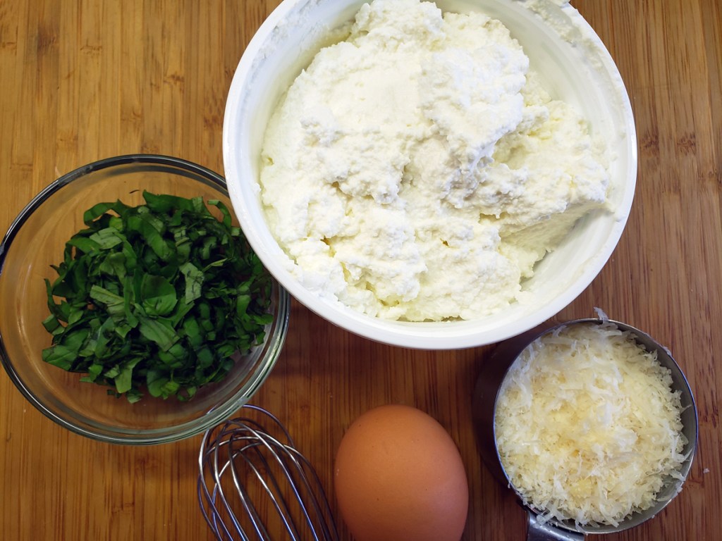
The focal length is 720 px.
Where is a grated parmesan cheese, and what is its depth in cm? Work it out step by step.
Pixel: (589, 425)
Endpoints: (572, 326), (604, 523)
Size in the image = sqrt((604 - 572)^2 + (523 - 326)^2) = 200 px
Physical size: about 6.6 cm
Distance = focal length * physical size / size in the image = 720 * 6.6 / 200 = 23.8 cm
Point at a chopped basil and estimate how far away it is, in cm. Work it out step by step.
Pixel: (155, 298)
Endpoints: (49, 330), (264, 268)
Size in the image = sqrt((264 - 49)^2 + (330 - 268)^2) = 224 px
Physical size: about 6.8 cm
Distance = focal length * physical size / size in the image = 720 * 6.8 / 224 = 21.9 cm
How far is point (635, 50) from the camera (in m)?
0.264
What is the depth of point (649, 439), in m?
0.239
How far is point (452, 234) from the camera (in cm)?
20.7
